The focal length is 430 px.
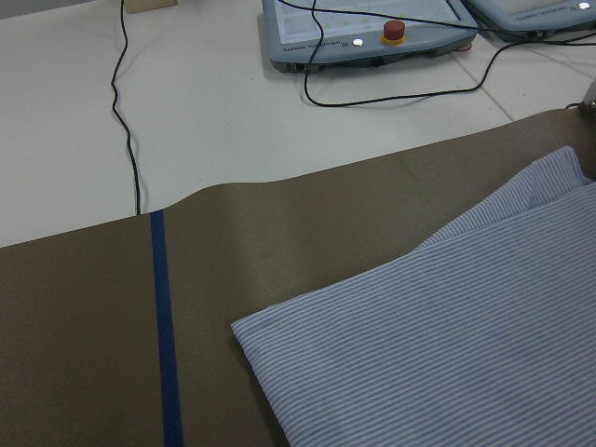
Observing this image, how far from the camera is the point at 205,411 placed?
0.240 meters

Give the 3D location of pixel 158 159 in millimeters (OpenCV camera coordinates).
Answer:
(-173, -82, 536)

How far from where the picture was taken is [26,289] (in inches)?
11.82

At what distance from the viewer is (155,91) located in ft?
2.060

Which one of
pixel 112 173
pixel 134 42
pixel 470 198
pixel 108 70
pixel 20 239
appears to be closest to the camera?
pixel 470 198

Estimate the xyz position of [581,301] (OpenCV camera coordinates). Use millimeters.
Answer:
(172, 46, 262)

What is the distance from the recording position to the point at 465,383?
0.771 feet

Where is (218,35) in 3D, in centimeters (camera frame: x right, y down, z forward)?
(-13.3, -31.5, 71.6)

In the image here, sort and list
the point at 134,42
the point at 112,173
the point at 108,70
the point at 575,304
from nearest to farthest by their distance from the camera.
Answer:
the point at 575,304, the point at 112,173, the point at 108,70, the point at 134,42

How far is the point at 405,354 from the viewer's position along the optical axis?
0.800ft

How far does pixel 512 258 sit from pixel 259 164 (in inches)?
12.27

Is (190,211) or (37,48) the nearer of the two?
(190,211)

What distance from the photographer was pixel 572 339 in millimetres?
248

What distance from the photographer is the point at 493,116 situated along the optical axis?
0.536 metres

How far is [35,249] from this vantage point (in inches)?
12.69

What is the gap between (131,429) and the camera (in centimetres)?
23.7

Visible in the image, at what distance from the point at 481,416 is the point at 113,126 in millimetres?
551

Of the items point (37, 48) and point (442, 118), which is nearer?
point (442, 118)

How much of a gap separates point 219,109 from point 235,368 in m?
0.420

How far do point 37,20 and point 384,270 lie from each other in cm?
86.2

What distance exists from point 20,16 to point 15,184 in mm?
497

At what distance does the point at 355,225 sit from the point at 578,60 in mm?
503
